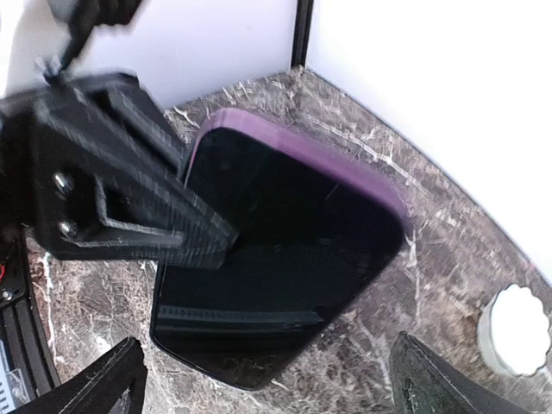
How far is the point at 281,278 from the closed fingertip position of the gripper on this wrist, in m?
0.031

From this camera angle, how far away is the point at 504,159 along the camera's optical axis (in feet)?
1.360

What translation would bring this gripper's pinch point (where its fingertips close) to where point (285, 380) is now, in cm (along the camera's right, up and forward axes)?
(2.0, -14.4, 20.3)

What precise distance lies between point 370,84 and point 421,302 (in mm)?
506

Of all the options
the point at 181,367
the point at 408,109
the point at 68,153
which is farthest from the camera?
the point at 408,109

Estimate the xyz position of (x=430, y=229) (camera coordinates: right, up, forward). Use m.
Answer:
(0.264, -0.036, 0.431)

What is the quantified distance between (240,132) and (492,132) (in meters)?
0.545

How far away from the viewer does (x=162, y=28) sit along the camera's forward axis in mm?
467

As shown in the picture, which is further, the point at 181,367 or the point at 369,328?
the point at 369,328

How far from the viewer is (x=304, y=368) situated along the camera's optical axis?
30.6cm

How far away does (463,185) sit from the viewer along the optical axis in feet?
1.693

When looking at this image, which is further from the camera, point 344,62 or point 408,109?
point 344,62

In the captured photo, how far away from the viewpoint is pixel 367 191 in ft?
0.297

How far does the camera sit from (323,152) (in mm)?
90

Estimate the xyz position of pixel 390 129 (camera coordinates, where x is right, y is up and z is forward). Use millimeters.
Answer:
(259, 166, 577)

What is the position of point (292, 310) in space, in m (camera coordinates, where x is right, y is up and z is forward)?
(0.011, -0.044, 0.121)

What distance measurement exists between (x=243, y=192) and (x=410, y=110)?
1.983 feet

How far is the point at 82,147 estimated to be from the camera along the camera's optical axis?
7.8 cm

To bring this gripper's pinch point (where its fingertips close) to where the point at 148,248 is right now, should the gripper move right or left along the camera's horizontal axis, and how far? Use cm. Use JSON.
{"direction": "left", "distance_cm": 4.4}

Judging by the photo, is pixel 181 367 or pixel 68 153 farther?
pixel 181 367

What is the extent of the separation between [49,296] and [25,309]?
0.047 metres

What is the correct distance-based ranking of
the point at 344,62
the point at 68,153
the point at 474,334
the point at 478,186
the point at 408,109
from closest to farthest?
the point at 68,153 < the point at 474,334 < the point at 478,186 < the point at 408,109 < the point at 344,62

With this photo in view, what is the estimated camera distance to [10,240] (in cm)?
35.2

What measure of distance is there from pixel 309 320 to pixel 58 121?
0.410ft

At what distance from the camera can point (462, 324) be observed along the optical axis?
336mm

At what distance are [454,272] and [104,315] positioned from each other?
1.650 feet

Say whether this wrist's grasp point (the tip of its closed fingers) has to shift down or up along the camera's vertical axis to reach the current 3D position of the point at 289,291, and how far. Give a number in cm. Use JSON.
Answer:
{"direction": "up", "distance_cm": 1.9}
